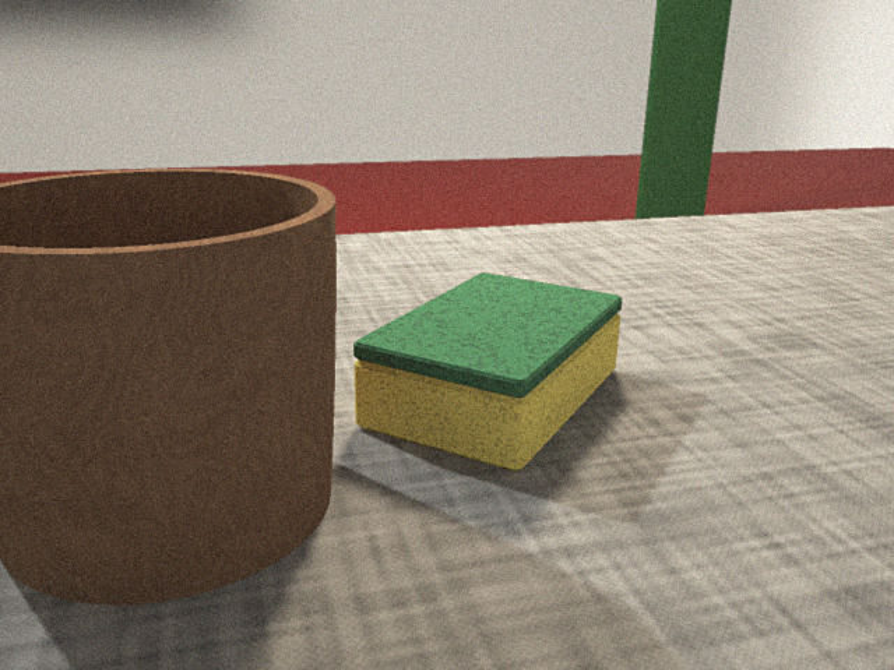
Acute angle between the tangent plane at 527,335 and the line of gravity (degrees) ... 90°
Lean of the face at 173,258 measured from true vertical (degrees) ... 1°
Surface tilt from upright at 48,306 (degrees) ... 1°
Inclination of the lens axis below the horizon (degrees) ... 21°
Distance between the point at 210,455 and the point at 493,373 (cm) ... 9.0 cm
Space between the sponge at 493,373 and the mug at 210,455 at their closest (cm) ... 1.8 cm
